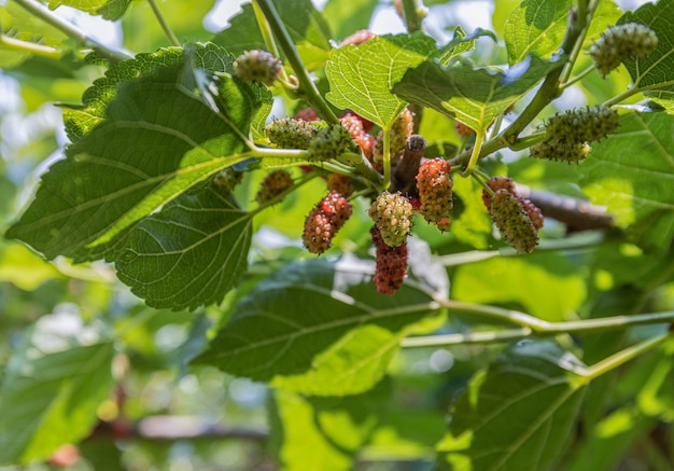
i need the depth for the ripening mulberry at pixel (622, 45)
Roughly is fine.
That's 269 millimeters.

Width of the red mulberry at pixel (389, 264) please. Roughly is fine.
9 millimeters

The unripe green mulberry at pixel (575, 133): how wide? Roughly is fine.
Roughly 13 millimeters.

Tell me the distance from the camera to the unripe green mulberry at pixel (575, 133). Roughly is fine.
About 279 millimeters.

